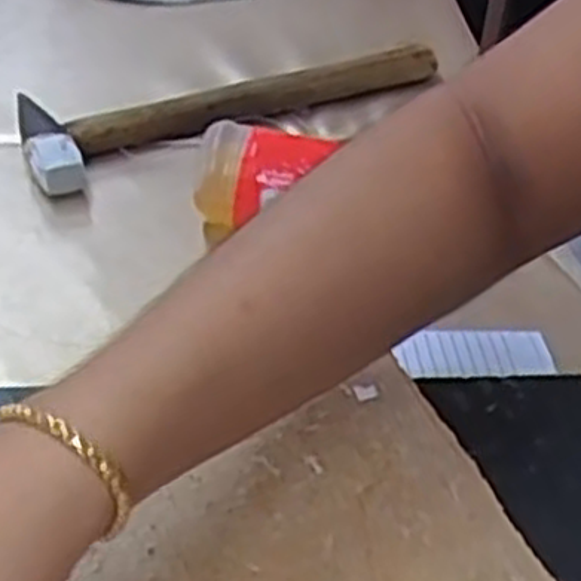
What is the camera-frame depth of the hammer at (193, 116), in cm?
60.8
